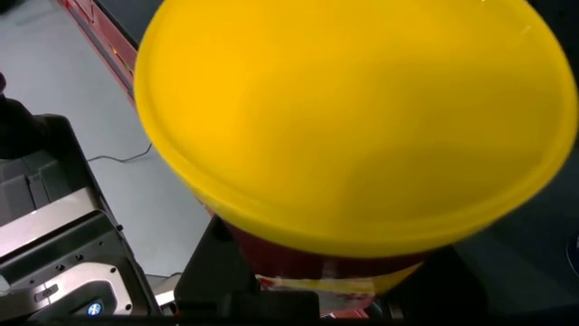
- In this picture, how far from the camera is the spot at (94, 221) (millimetres)? No need to be exact.
- 443 millimeters
- In terms of depth, which comes first from the camera: the spot at (25, 38) or the spot at (126, 254)?
- the spot at (126, 254)
- Looking at this photo, what's the depth of the spot at (149, 190) (millimetres)? No need to be exact.
- 1331 millimeters
- Camera-to-spot at (19, 174) range (millimetres)? No need to be exact.
- 478 millimeters
- Between the spot at (109, 76) and the spot at (48, 299), which is further from where the shot was taken?
- the spot at (109, 76)
